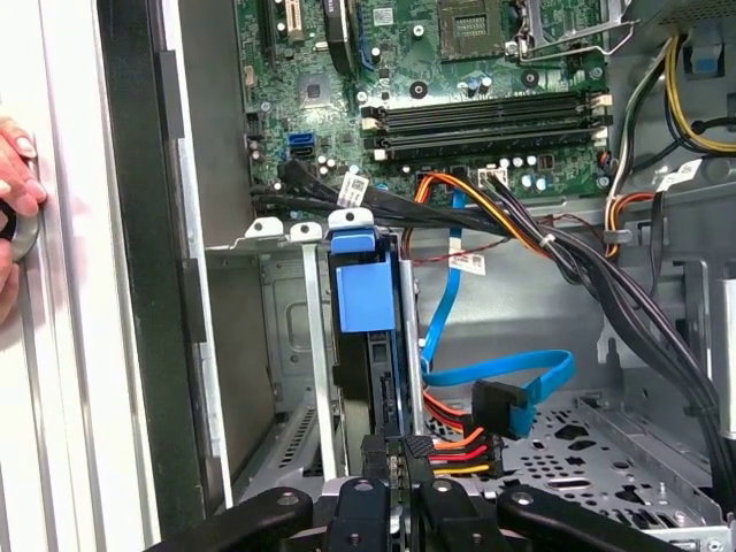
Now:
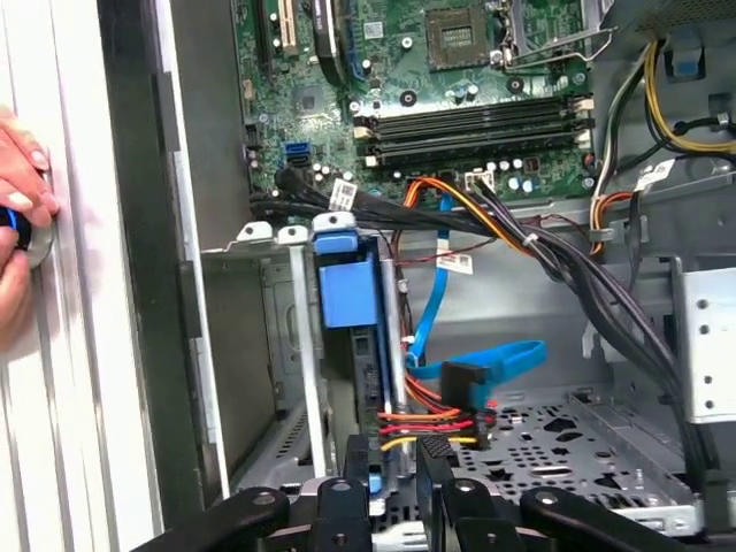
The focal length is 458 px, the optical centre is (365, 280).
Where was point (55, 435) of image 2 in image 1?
[39, 433]
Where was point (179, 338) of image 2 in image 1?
[182, 343]
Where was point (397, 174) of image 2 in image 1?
[406, 168]
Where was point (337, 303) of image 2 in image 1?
[353, 305]
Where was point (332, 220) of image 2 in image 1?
[349, 217]
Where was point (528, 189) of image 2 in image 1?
[541, 187]
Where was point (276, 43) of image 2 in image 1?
[280, 27]
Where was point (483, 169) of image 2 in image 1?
[496, 165]
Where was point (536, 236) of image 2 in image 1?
[553, 236]
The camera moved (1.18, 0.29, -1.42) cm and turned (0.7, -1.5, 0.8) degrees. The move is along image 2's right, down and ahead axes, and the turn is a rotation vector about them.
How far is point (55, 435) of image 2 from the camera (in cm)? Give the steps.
In image 1: (39, 433)
Lens distortion: small
Corrected for the turn = (39, 433) rotated by (-0.7, 1.5, -0.8) degrees = (58, 441)
Disparity in y = 441 - 435 = 6 px, too small to triangulate
Depth by eye ≈ 38.3 cm
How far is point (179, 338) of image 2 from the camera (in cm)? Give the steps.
In image 1: (182, 343)
Lens distortion: small
Corrected for the turn = (182, 343) rotated by (-0.7, 1.5, -0.8) degrees = (196, 350)
Disparity in x = 196 - 179 = 17 px
Pixels from centre = 196 - 365 = -169 px
Depth = (focal length * move right - pixels from centre * move ahead) / disparity = (458 * 1.18 - (-169) * (-1.42)) / 17 = (540.44 - 239.98) / 17 = 300.46 / 17 = 17.7 cm
